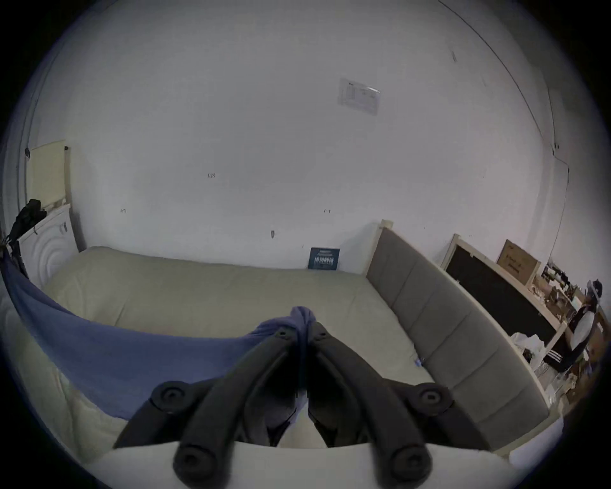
* **closer: the bed located at 214,298 or the grey padded headboard located at 446,330:** the grey padded headboard
* **camera-to-pixel 371,254 distance:** 40.3 in
* **farther target (pixel 319,293, pixel 437,353):** pixel 319,293
* **pixel 283,274 depth from viewpoint:** 37.0 in
